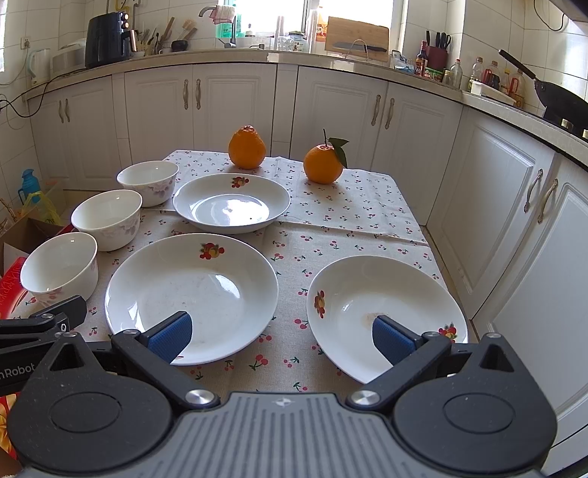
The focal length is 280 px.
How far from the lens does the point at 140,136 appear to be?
1.193 m

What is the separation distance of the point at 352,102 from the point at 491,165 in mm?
619

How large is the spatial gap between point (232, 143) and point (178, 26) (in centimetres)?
138.1

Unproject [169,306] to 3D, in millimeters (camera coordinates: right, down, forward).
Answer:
(-131, 70, 271)

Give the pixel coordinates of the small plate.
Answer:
[383, 309]

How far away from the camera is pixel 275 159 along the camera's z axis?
0.658 metres

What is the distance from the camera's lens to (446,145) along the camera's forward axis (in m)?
1.127

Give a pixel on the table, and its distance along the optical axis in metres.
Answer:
[368, 219], 0.485 metres

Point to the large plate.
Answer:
[191, 294]

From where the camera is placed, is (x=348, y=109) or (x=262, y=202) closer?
(x=262, y=202)

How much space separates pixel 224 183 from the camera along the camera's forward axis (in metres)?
0.487

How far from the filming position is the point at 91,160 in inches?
49.85

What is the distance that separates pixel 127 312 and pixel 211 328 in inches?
3.56

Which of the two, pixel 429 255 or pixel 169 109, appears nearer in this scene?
pixel 429 255

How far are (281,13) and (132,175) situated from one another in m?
1.479

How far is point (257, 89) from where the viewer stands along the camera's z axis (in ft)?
3.504

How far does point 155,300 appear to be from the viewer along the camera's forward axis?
273mm

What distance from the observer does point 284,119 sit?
114.5 cm

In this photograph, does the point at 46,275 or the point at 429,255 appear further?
the point at 429,255

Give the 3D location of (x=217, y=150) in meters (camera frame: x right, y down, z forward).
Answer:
(-0.355, -0.417, 1.237)
